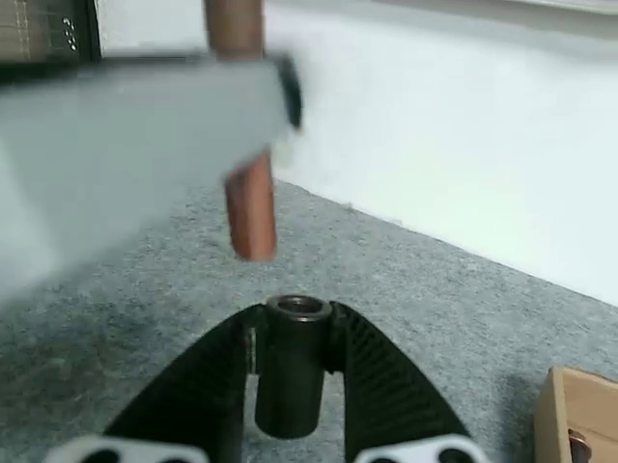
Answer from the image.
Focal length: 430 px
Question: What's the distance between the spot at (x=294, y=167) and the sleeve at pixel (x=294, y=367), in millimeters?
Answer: 458 millimetres

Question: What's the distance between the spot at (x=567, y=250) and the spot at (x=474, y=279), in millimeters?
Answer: 94 millimetres

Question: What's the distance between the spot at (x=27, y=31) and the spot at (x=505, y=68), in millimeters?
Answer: 584 millimetres

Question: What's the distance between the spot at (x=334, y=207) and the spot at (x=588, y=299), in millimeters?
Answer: 277 millimetres

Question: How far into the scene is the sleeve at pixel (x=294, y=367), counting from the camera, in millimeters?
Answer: 116 millimetres

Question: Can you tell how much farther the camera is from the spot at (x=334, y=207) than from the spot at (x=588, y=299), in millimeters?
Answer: 105 millimetres

